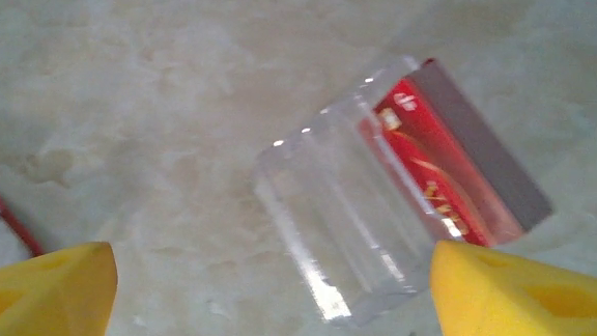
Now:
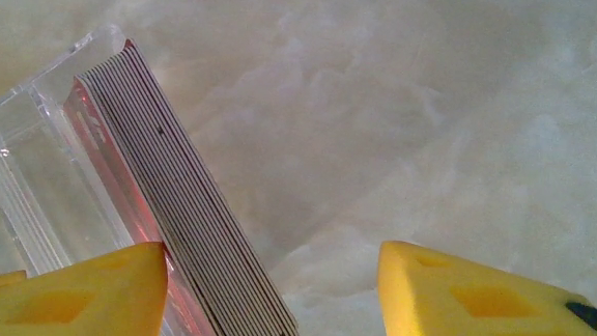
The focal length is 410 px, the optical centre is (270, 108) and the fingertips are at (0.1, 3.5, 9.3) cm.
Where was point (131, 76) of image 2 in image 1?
[436, 76]
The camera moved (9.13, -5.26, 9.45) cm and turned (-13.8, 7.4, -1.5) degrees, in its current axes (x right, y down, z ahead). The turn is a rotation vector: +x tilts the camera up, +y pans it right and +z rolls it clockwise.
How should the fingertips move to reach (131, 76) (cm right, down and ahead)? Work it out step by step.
In image 1: (436, 76)
Lens distortion: small
Without the rotation = (436, 76) rotated by (13.8, -7.4, 1.5) degrees = (385, -20)
Disparity in x = 385 − 131 = 254 px
Pixels from centre = 385 − 270 = 115 px
Depth = (focal length × move right − pixels from centre × move ahead) ÷ disparity = (410 × 9.13 − 115 × 9.45) ÷ 254 = (3743.3 − 1086.75) ÷ 254 = 2656.55 ÷ 254 = 10.5 cm
Right of the camera = (x − centre x) × depth ÷ focal length = (131 − 270) × 10.5 ÷ 410 = -3.6 cm
Down from the camera = (y − centre y) × depth ÷ focal length = (76 − 108) × 10.5 ÷ 410 = -0.8 cm
From the fingertips = (right, down, depth) − fingertips = (-3.6, -0.8, 10.5) − (0.1, 3.5, 9.3) = (-3.7, -4.3, 1.2) cm
Is that point where the fingertips would close? no
